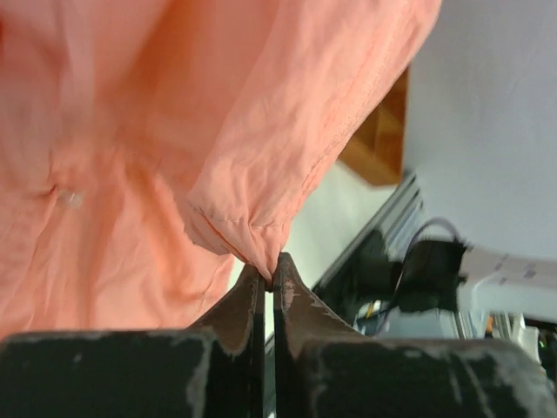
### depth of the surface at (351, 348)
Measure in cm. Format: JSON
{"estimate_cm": 3.3}

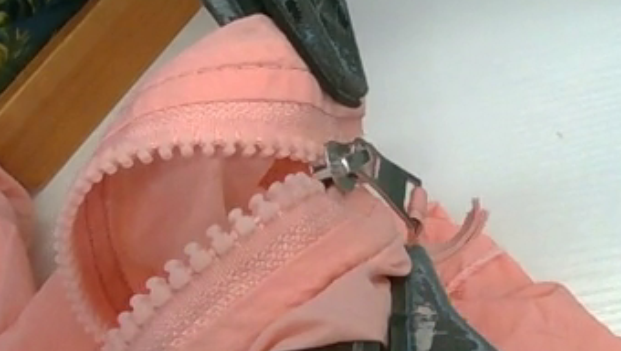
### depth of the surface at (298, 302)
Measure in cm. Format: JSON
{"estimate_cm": 10.9}

